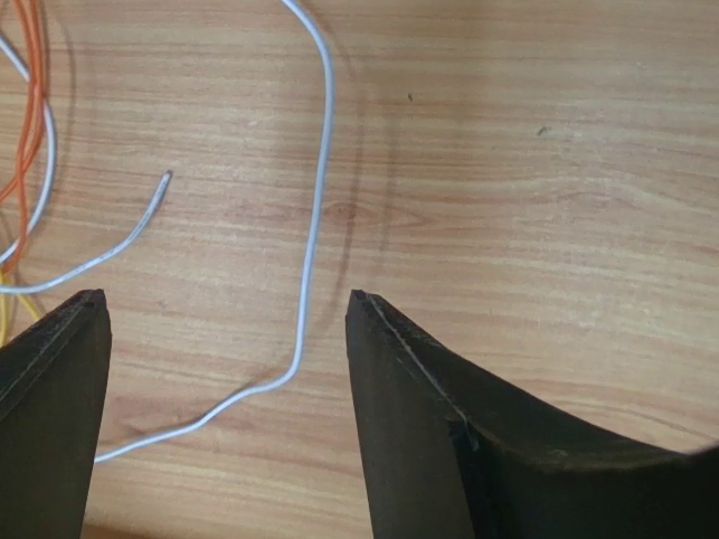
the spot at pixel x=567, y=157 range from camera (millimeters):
196
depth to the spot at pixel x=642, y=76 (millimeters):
187
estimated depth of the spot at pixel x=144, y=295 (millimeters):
227
